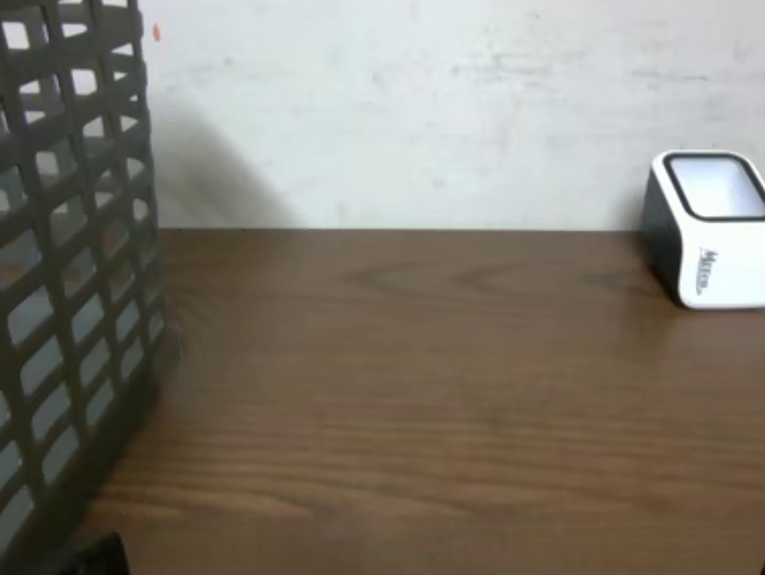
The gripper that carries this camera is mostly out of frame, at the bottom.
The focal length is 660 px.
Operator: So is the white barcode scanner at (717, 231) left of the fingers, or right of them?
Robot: Right
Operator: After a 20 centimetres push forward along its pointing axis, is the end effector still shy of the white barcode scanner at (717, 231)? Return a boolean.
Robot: True
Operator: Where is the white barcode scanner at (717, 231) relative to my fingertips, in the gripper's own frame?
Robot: 19.8 centimetres right, 6.8 centimetres down and 38.7 centimetres forward
